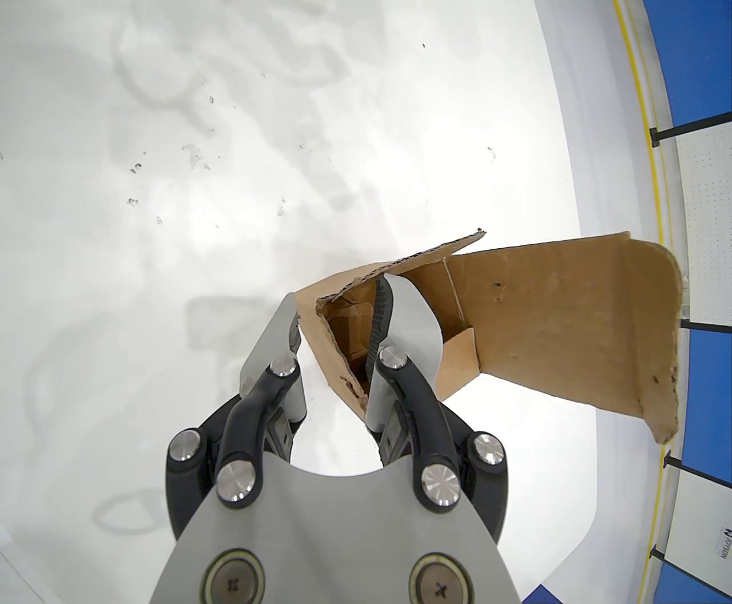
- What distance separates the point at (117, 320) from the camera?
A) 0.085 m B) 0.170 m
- B
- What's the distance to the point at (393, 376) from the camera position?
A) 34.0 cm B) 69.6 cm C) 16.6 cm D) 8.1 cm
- D
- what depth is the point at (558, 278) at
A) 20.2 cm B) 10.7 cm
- B
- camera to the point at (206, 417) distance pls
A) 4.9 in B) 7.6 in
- B
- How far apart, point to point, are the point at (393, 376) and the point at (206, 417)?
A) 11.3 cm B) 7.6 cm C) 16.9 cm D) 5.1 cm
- C
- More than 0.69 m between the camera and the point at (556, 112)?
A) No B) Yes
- A
